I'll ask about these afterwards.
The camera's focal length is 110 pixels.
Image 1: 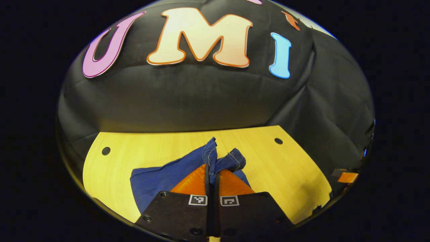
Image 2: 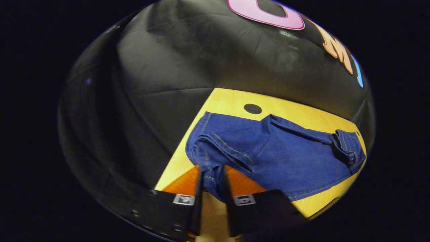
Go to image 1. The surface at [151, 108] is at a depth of 36.0cm.
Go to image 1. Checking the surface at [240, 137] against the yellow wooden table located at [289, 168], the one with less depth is the yellow wooden table located at [289, 168].
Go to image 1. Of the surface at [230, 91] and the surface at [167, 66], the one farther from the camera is the surface at [230, 91].
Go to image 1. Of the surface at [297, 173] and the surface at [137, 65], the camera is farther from the surface at [297, 173].
